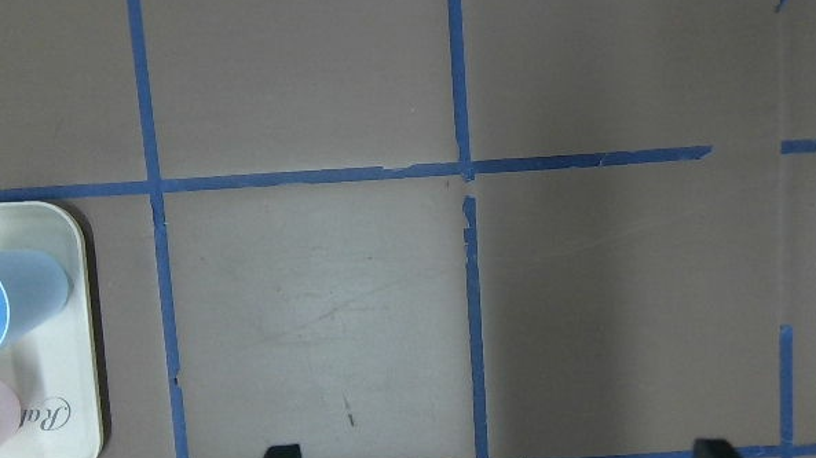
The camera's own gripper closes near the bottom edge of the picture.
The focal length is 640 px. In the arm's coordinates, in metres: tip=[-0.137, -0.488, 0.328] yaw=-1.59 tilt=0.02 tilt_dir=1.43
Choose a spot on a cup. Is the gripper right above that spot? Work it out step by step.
Cup: at (35, 286)
Where the gripper would land: (470, 255)
Offset right in the image ≈ -0.323 m
Offset up in the image ≈ -0.015 m
Image right, in the arm's axes = (cos(yaw), sin(yaw)) = (cos(-1.59), sin(-1.59)) = (-0.019, -1.000)
Image up, in the arm's axes = (-sin(yaw), cos(yaw)) = (1.000, -0.019)
Move = offset right * image right + offset up * image up = -0.323 * (-0.019, -1.000) + (-0.015) * (1.000, -0.019) = (-0.009, 0.323) m
Target = tip + move = (-0.137, -0.488) + (-0.009, 0.323) = (-0.146, -0.165) m
Length of the move = sqrt((-0.009)^2 + 0.323^2) = 0.323 m
Lined up (within 0.02 m)? 0.323 >= 0.02, so no
